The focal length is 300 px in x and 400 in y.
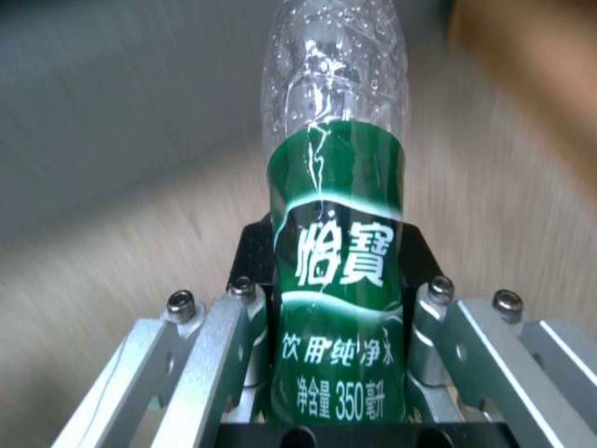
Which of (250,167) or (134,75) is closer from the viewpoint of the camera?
(134,75)

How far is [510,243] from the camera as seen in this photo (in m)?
0.318

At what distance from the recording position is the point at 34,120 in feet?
0.977

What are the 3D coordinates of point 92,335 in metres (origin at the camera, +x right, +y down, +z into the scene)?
(-0.216, 0.089, 0.315)

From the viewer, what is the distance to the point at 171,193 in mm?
374

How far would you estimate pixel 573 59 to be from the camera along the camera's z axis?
327 millimetres

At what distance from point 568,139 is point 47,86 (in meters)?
0.538

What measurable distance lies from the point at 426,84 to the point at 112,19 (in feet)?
1.187

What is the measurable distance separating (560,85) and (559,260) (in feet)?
0.502

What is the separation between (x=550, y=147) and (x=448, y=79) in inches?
5.13

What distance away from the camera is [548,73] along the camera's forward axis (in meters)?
0.350

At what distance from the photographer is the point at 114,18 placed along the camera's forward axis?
0.897 feet

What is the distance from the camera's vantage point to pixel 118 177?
0.372 metres

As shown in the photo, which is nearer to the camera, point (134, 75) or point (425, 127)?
point (134, 75)

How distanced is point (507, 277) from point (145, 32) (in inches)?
15.83

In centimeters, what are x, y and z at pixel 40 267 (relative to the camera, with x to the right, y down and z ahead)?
(-30.4, 4.0, 35.5)

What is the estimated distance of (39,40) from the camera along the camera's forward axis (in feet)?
0.859

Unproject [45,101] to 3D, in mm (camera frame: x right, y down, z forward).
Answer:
(-245, -88, 290)

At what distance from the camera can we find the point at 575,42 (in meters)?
0.325

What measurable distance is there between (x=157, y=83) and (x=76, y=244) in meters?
0.178
